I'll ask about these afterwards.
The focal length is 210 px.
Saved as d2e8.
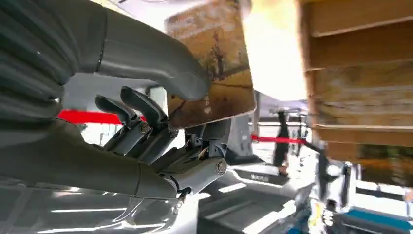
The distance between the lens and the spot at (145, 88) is 3.87 metres.
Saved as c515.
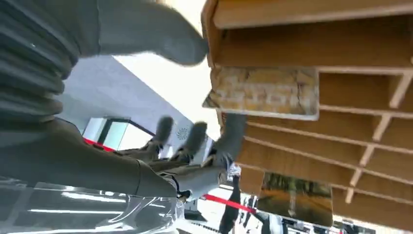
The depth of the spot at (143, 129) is 3.57 metres.
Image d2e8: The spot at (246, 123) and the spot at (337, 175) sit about 0.88 metres from each other.
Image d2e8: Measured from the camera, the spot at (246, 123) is 1.51 metres away.
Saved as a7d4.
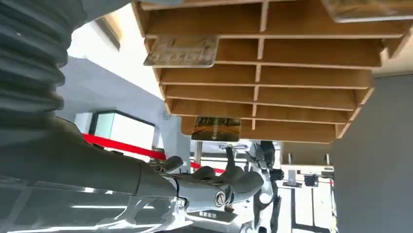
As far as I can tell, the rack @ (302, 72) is 0.21 metres from the camera.
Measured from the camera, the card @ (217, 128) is 0.25 metres away.
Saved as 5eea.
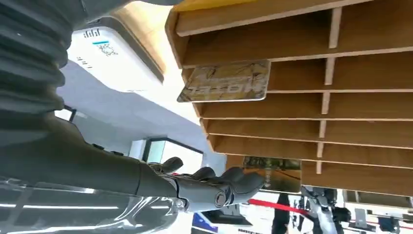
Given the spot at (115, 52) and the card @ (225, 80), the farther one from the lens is the spot at (115, 52).
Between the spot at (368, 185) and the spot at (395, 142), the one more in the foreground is the spot at (395, 142).
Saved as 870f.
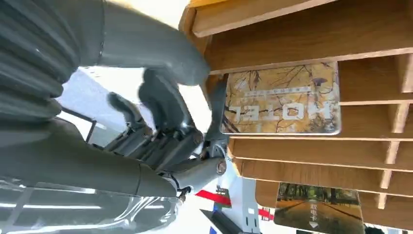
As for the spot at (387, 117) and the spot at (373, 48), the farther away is the spot at (387, 117).
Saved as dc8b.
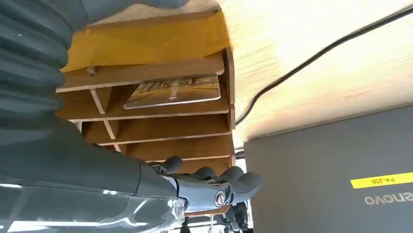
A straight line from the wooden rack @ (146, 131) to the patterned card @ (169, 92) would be 0.07 metres long.
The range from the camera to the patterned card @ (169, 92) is 0.13 metres.
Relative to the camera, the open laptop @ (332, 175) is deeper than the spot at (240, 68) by 0.05 metres.
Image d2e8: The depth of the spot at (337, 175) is 1.67 metres.
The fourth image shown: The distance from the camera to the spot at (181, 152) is 3.76 metres.
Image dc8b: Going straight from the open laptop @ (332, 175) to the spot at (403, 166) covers 0.08 metres.
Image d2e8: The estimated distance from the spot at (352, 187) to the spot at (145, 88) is 3.36 metres.
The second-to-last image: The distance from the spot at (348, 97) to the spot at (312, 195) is 0.08 metres.
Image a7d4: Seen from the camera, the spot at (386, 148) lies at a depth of 0.30 metres.
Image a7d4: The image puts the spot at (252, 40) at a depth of 0.20 metres.
